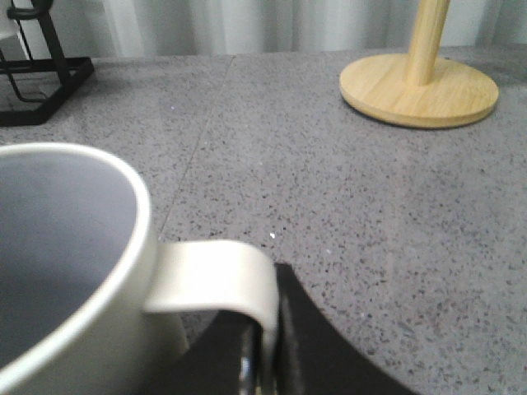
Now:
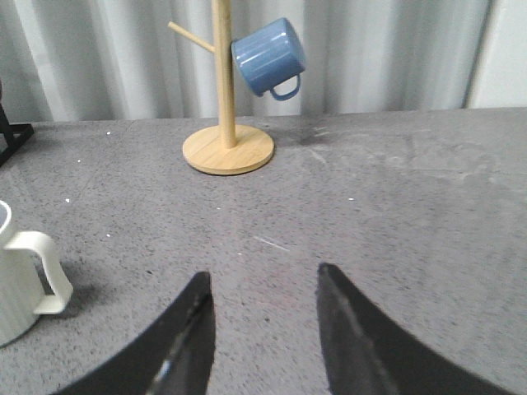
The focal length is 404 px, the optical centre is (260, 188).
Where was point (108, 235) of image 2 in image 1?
[272, 235]
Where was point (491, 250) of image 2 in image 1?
out of view
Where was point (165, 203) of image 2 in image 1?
[352, 176]
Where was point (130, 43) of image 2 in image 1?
out of view
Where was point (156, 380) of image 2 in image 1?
on the gripper
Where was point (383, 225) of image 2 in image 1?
out of view
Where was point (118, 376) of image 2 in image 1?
on the gripper
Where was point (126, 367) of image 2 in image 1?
on the gripper
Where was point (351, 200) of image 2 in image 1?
out of view
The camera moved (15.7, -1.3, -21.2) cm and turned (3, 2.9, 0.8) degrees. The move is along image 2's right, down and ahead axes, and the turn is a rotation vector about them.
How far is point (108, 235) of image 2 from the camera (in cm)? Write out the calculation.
In image 1: (272, 235)
Lens distortion: small
Without the rotation = (272, 235) rotated by (-3, -2.9, -0.8) degrees = (252, 257)
Parallax in x = 252 - 108 = 144 px
Pixels from centre = 252 - 260 = -8 px
Depth = (focal length * move right - pixels from centre * move ahead) / parallax = (404 * 15.7 - (-8) * (-21.2)) / 144 = (6342.8 - 169.6) / 144 = 6173.2 / 144 = 42.9 cm
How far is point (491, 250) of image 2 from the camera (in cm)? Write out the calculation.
In image 1: out of view, so can't triangulate
Depth ≈ 39.2 cm
